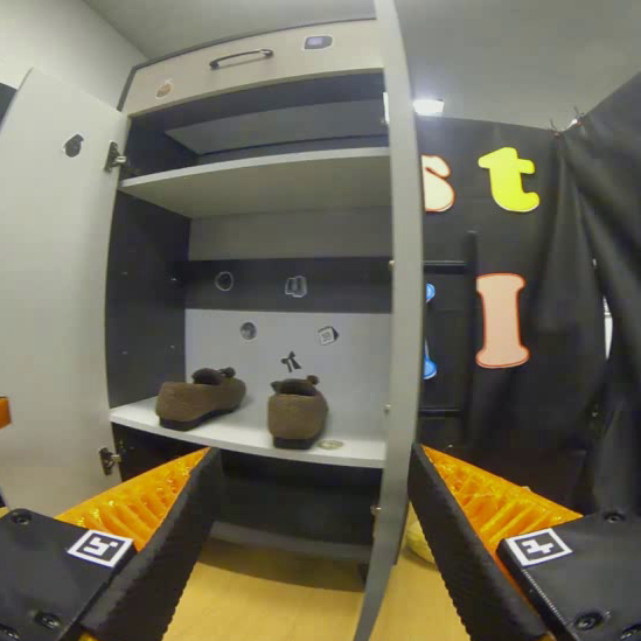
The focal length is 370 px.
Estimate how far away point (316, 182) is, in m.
0.62
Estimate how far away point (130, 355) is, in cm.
63.9
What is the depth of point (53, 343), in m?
0.45
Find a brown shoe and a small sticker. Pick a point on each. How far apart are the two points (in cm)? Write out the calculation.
Brown shoe: at (295, 404), depth ≈ 48.4 cm
Small sticker: at (534, 548), depth ≈ 5.9 cm
Gap across the image ≈ 12.3 cm
Depth gap = 48.4 - 5.9 = 42.5 cm
Distance = sqrt(gap across the image^2 + depth gap^2) = sqrt(12.3^2 + 42.5^2) = 44.2 cm
